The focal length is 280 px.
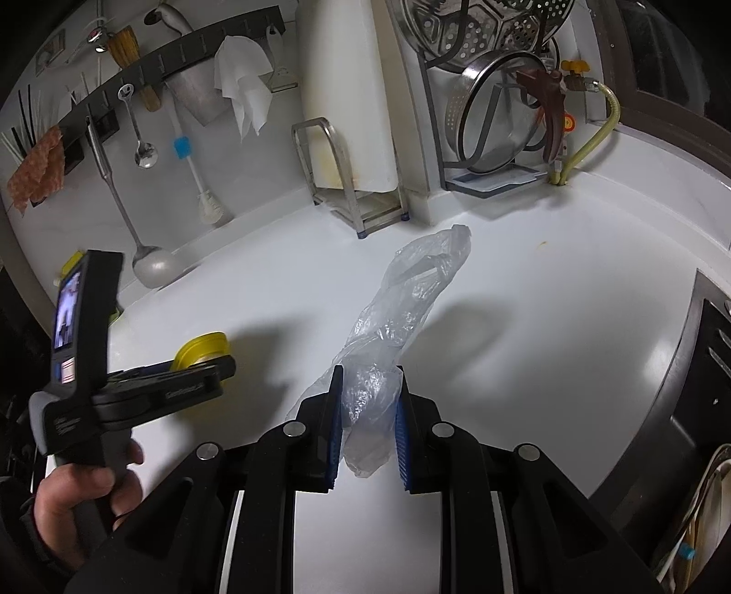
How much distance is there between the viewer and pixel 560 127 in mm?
199

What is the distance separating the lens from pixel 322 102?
0.956 ft

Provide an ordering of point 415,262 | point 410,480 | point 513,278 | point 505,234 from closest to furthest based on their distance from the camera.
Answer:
point 410,480, point 415,262, point 513,278, point 505,234

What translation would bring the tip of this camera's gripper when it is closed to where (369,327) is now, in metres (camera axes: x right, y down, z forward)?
(0.000, -0.029, 0.006)

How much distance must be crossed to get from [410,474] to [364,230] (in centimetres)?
33.5

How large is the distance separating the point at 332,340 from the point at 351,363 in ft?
0.389

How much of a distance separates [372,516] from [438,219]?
34.0 cm

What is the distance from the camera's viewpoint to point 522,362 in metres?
0.182

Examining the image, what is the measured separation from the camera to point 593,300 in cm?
20.0

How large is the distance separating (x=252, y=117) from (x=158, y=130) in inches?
7.57

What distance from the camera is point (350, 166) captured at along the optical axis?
0.301 meters

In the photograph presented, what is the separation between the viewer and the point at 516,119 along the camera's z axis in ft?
0.827

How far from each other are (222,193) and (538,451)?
1.839 feet

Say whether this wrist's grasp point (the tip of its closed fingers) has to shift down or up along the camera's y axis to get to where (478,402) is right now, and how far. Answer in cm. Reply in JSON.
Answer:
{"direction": "down", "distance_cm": 2.4}

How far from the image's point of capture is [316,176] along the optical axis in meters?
0.449

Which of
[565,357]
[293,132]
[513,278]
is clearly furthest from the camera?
[293,132]

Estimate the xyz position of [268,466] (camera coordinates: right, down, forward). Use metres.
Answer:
(-0.025, 0.039, 0.061)

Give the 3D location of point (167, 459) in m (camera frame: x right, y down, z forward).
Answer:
(-0.176, 0.130, 0.176)

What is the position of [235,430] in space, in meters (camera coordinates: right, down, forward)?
(-0.105, 0.094, 0.192)

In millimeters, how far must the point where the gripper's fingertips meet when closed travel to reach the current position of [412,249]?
76

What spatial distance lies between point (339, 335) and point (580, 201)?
1.445ft

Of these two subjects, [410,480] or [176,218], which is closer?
[410,480]

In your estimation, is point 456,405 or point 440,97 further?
point 440,97

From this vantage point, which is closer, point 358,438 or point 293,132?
point 358,438

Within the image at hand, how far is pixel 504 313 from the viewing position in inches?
8.62

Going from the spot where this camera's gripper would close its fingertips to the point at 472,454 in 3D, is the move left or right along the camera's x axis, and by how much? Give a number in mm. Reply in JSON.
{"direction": "right", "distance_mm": 27}

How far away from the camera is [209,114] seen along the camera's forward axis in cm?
32.9
